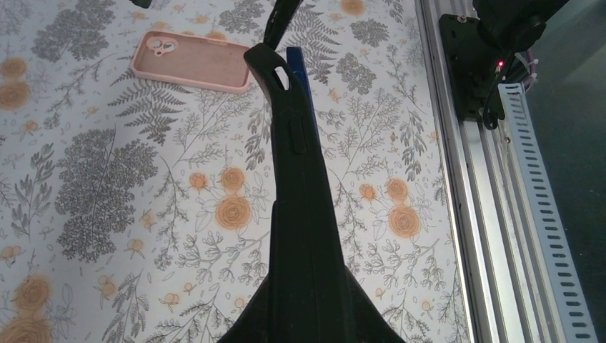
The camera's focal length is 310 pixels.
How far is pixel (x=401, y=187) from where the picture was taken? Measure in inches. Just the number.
15.4

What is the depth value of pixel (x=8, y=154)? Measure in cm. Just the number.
34.2

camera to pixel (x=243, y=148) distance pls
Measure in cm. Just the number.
38.3

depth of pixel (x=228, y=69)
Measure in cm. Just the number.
42.2

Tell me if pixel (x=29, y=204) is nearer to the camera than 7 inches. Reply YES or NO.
NO

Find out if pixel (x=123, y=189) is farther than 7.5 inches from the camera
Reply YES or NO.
YES

